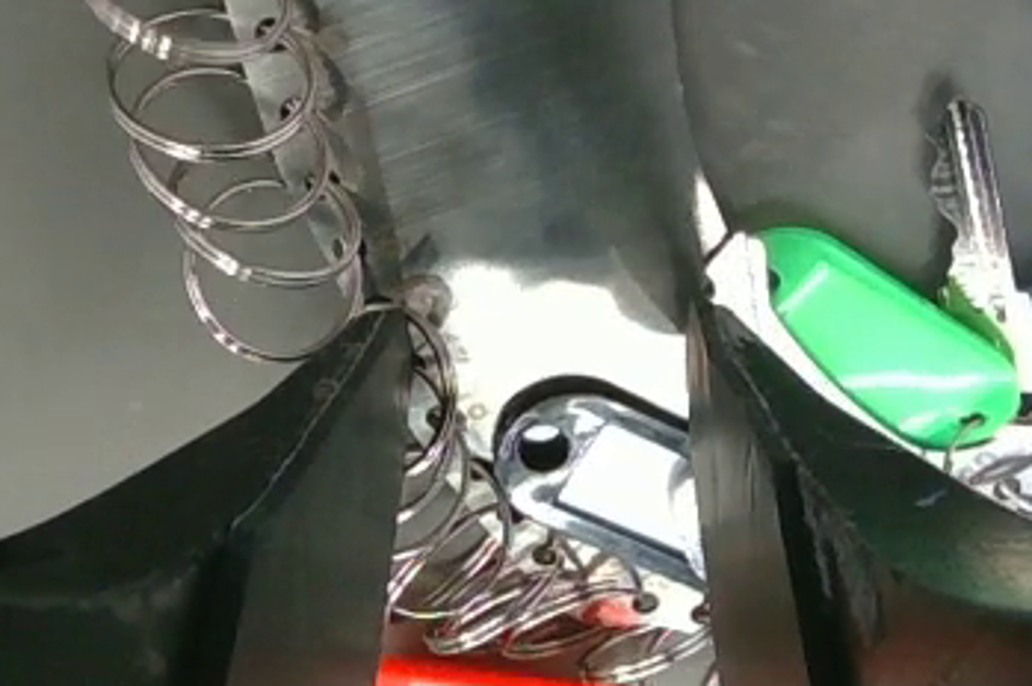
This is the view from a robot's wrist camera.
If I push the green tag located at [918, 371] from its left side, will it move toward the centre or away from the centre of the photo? away from the centre
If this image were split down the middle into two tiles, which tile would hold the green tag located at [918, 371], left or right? right
